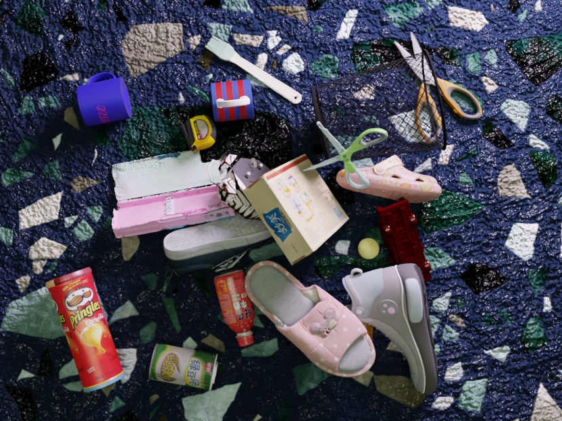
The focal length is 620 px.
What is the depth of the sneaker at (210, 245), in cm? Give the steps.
Edges: (165, 255), (268, 231)
Physical size across the view: about 20.0 cm
Size in pixels = sqrt((268 - 165)^2 + (255 - 231)^2) = 106 px
Distance from the camera = focal length * physical size / size in pixels = 620 * 20.0 / 106 = 117.0 cm
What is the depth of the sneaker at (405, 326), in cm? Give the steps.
Edges: (403, 263), (423, 394)
Physical size across the view: about 24.3 cm
Size in pixels = sqrt((423 - 403)^2 + (394 - 263)^2) = 133 px
Distance from the camera = focal length * physical size / size in pixels = 620 * 24.3 / 133 = 113.3 cm
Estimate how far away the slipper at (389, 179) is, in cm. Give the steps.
Edges: (337, 173), (441, 193)
Physical size across the view: about 20.0 cm
Size in pixels = sqrt((441 - 337)^2 + (193 - 173)^2) = 106 px
Distance from the camera = focal length * physical size / size in pixels = 620 * 20.0 / 106 = 117.0 cm
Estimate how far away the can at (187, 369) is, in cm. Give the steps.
Edges: (150, 361), (216, 373)
Physical size across the view: about 12.5 cm
Size in pixels = sqrt((216 - 150)^2 + (373 - 361)^2) = 67 px
Distance from the camera = focal length * physical size / size in pixels = 620 * 12.5 / 67 = 115.7 cm
